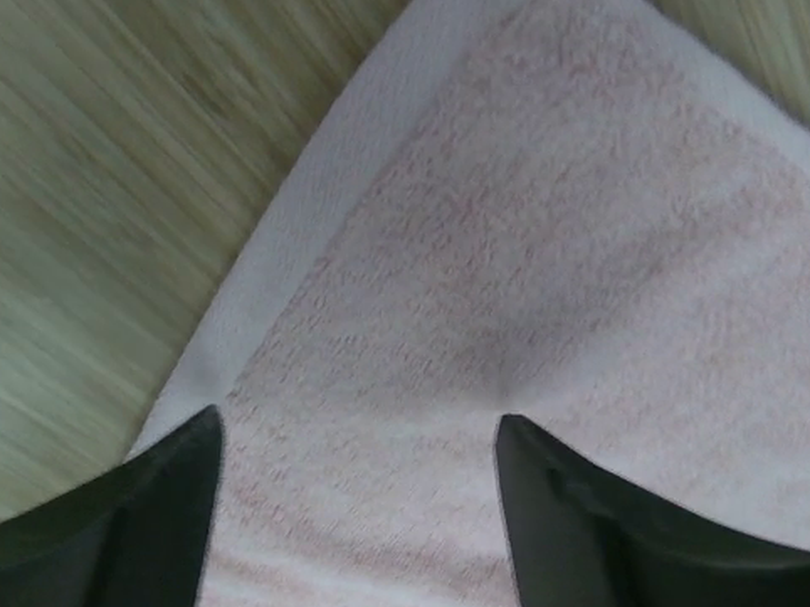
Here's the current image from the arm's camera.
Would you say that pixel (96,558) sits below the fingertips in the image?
yes
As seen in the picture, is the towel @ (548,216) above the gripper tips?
yes
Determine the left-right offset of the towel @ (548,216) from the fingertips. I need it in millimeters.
right by 38 millimeters
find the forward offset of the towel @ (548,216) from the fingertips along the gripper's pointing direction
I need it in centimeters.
2.4 centimeters
